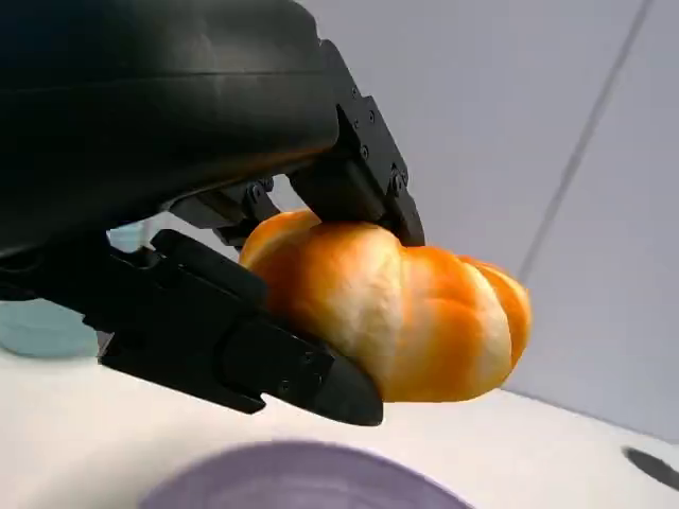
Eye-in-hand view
Q1. For this image, is the camera closer to the surface at (296, 444) or not, when compared with the surface at (577, 88)? Yes or no?
A1. yes

Q2. Is it the case that the surface at (547, 153) lies farther from the camera than the surface at (115, 406)? Yes or no?
A2. yes

Q3. Please identify which of the surface at (542, 42) and the surface at (504, 484) is nearest the camera. Reply in plain English.
A3. From the camera's viewpoint, the closer of the surface at (542, 42) and the surface at (504, 484) is the surface at (504, 484).

